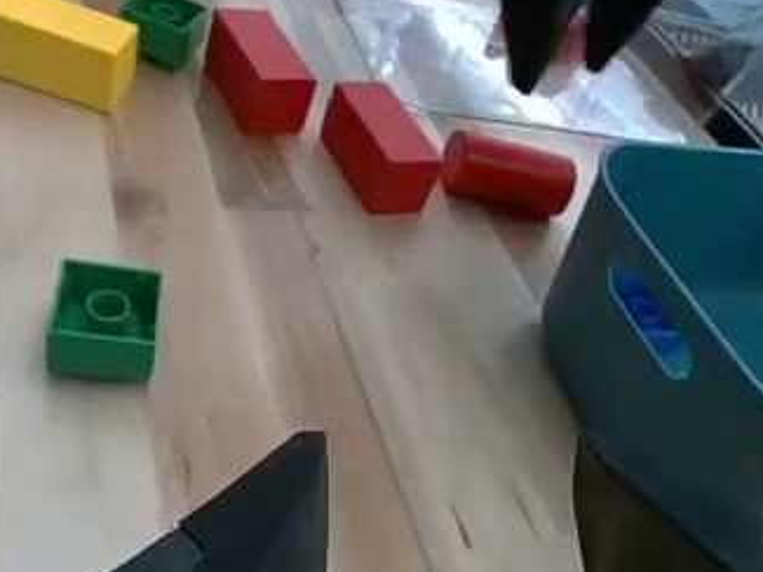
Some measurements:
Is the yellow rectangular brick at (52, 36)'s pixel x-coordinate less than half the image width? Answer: yes
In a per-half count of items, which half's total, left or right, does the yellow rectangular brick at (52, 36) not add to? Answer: right
